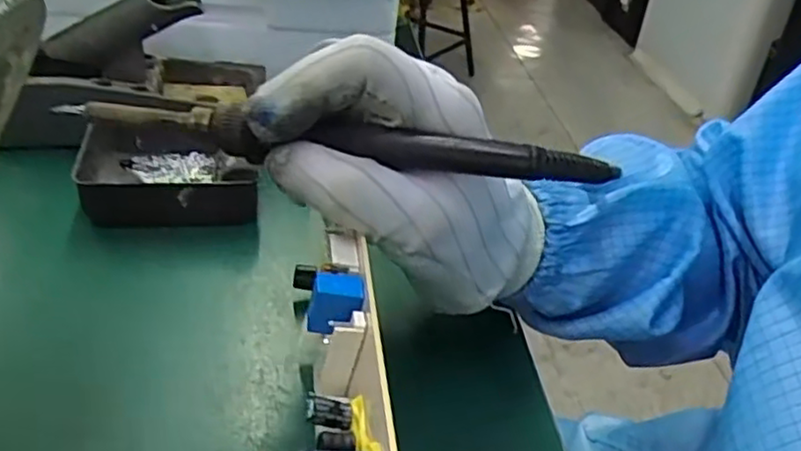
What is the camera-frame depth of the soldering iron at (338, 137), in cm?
24.8
